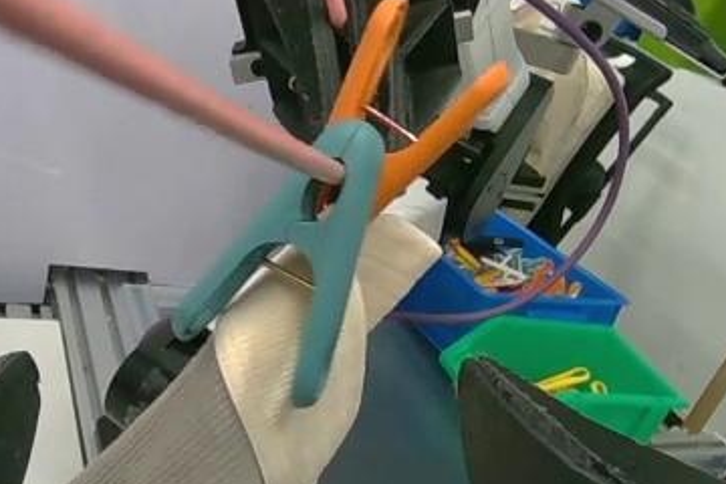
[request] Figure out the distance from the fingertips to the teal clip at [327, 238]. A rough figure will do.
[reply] 31 mm
